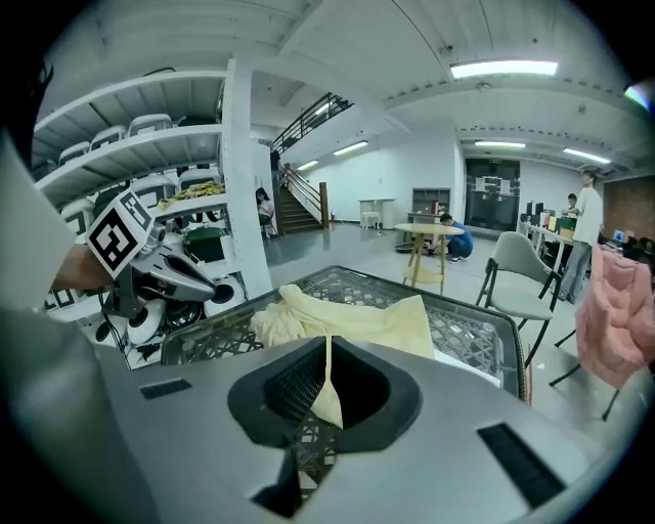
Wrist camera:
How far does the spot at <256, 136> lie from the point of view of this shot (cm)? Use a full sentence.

In camera coordinates, the spot at <256, 136> has a depth of 464.9 centimeters.

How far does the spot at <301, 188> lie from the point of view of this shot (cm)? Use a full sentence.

In camera coordinates, the spot at <301, 188> has a depth of 475.1 centimeters.

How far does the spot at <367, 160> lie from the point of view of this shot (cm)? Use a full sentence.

In camera coordinates, the spot at <367, 160> has a depth of 391.4 centimeters.

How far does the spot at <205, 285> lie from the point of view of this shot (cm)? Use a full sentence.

In camera coordinates, the spot at <205, 285> has a depth of 19.8 centimeters.

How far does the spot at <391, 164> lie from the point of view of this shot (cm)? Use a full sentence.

In camera coordinates, the spot at <391, 164> has a depth of 347.3 centimeters.

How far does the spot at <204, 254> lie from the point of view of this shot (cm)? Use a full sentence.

In camera coordinates, the spot at <204, 254> has a depth of 85.7 centimeters.

